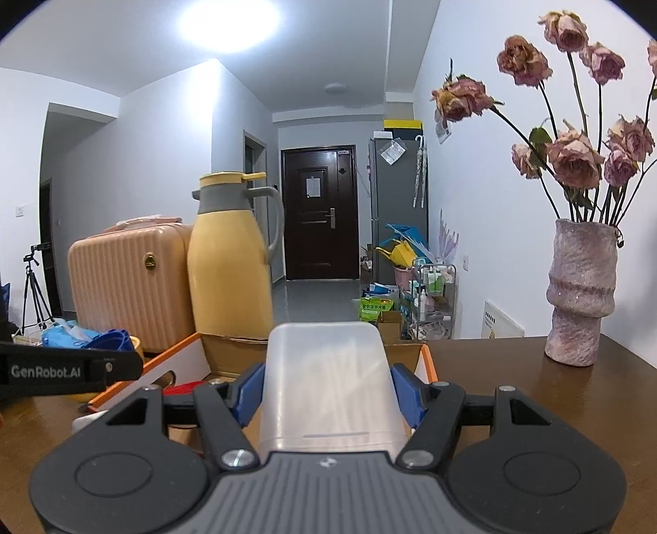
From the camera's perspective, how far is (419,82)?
2515 mm

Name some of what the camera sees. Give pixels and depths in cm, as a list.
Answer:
- translucent plastic container (329, 382): 12.0 cm

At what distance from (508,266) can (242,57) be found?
3090 millimetres

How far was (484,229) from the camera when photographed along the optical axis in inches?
55.54

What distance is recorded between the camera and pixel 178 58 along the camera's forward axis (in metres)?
2.046

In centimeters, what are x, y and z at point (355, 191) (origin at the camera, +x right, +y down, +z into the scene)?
(39.8, -161.2, 449.5)

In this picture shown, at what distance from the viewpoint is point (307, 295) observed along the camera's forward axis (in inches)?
160.77

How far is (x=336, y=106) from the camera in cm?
395.0

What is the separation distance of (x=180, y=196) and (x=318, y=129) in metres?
2.714

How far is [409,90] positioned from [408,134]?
2.848ft

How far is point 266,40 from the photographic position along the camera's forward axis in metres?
2.063

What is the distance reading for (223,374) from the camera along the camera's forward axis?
0.444 meters

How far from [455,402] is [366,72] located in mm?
3811

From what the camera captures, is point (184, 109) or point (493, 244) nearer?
point (493, 244)

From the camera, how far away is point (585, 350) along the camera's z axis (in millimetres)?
376

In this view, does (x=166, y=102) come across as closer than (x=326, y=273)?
Yes

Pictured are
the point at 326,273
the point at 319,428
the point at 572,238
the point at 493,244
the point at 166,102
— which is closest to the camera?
the point at 319,428

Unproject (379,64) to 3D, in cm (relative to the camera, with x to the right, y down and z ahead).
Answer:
(54.5, -254.0, 260.6)
